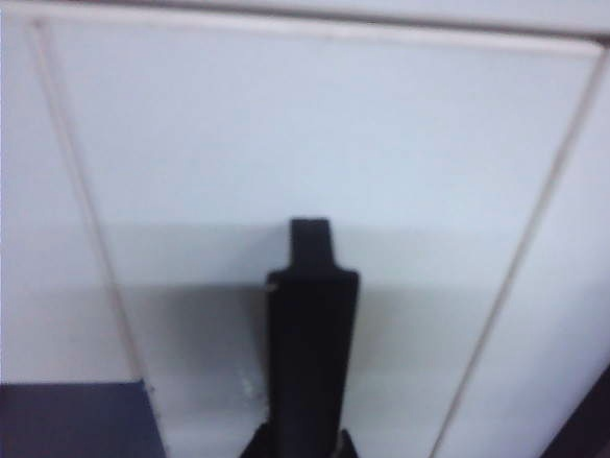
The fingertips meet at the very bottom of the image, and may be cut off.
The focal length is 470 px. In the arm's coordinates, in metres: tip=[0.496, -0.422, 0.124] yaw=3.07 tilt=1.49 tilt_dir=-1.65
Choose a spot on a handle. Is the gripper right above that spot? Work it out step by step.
Handle: pixel (310, 345)
Spot straight below the gripper: (296, 441)
Gap right in the picture ≈ 0.002 m
Gap up in the picture ≈ 0.000 m
Picture right, in the arm's axes = (cos(yaw), sin(yaw)) = (cos(3.07), sin(3.07)) = (-0.997, 0.072)
Picture up, in the arm's axes = (-sin(yaw), cos(yaw)) = (-0.072, -0.997)
Move = gap right × picture right + gap up × picture up = 0.002 × (-0.997, 0.072) + 0.000 × (-0.072, -0.997) = (-0.002, 0.000) m
Goal = tip + move = (0.496, -0.422) + (-0.002, 0.000) = (0.494, -0.422) m
Length of the move = √((-0.002)² + 0.000²) = 0.002 m
Lined up (within 0.02 m)? 0.002 < 0.02, so yes
